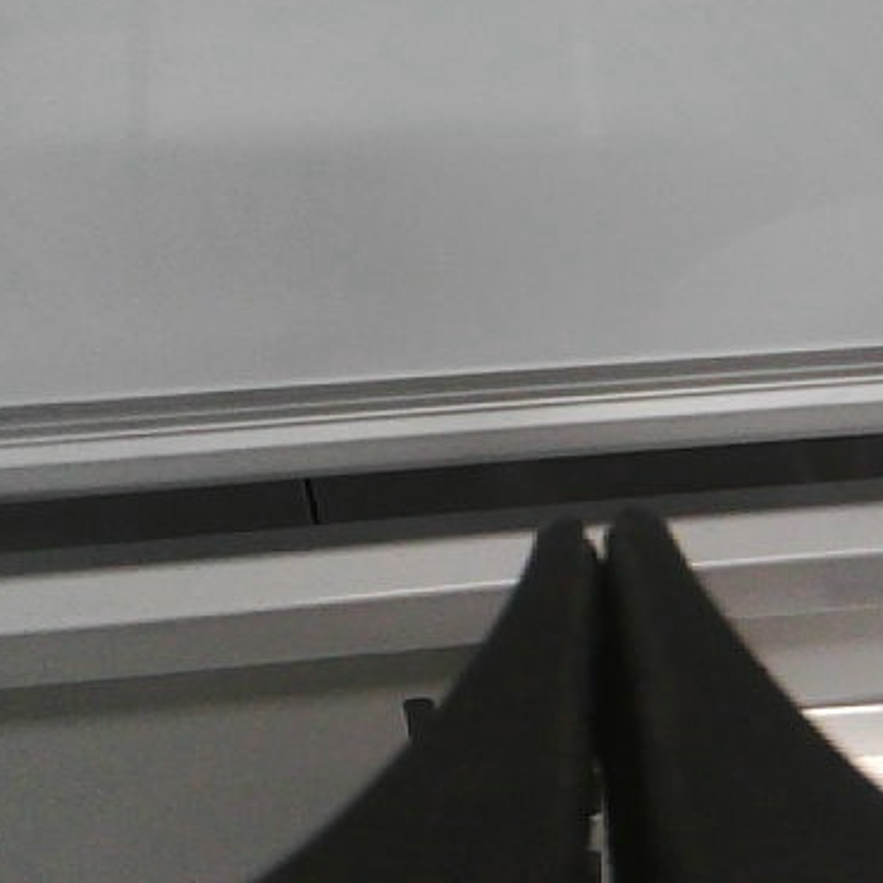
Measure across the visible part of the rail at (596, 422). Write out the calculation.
True size ≈ 1.8 cm
Edge pixels: (593, 369), (599, 452)
Size in pixels = √((599 - 593)² + (452 - 369)²) = 83 px
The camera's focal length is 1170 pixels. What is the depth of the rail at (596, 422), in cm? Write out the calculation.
Distance = focal length × true size / size in pixels = 1170 × 1.8 / 83 = 25.4 cm
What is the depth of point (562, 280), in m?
0.260
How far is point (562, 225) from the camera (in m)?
0.251
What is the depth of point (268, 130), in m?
0.228
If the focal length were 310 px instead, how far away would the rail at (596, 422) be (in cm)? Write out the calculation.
Distance = focal length × true size / size in pixels = 310 × 1.8 / 83 = 6.7 cm
